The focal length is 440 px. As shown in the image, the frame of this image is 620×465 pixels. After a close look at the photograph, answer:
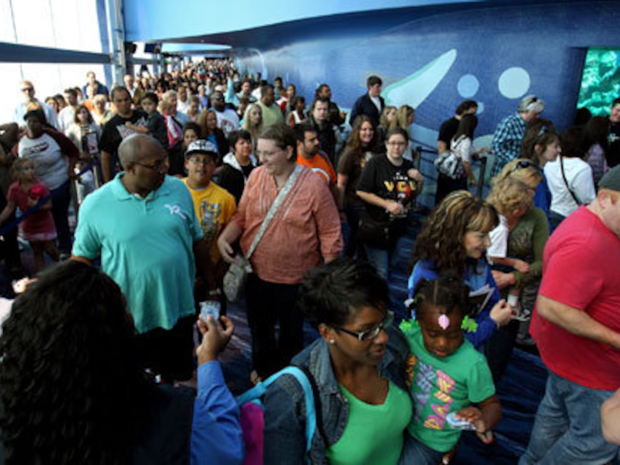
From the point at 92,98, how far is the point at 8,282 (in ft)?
16.7

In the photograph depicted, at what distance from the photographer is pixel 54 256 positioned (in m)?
4.87

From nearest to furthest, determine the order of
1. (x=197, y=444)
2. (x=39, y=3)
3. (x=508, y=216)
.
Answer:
(x=197, y=444) < (x=508, y=216) < (x=39, y=3)

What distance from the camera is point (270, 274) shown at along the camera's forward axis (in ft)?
9.59

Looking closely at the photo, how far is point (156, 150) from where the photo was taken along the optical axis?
2.36 meters

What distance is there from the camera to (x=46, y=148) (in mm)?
4825

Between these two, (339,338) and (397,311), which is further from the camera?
(397,311)

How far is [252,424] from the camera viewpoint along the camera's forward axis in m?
1.36

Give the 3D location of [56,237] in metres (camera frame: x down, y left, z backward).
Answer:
(0.06, 3.04, -5.22)

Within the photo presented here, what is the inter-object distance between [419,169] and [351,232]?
3870mm

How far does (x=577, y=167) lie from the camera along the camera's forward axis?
3979 mm

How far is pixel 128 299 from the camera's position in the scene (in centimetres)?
241

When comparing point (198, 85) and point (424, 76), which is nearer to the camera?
point (424, 76)

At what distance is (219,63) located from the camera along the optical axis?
147 ft

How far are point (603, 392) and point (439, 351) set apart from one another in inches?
39.0

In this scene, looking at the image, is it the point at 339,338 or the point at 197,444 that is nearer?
the point at 197,444

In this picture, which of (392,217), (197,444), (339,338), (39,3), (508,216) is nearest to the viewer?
(197,444)

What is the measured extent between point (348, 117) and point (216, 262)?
877 cm

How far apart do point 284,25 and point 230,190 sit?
9633 millimetres

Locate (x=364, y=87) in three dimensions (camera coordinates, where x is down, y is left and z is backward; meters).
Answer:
(-3.50, -1.31, -10.77)

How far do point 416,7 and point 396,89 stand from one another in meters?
2.04

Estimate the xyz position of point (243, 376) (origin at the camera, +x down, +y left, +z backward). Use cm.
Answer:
(115, 53, -351)

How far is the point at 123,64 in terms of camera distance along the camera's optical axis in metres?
13.8
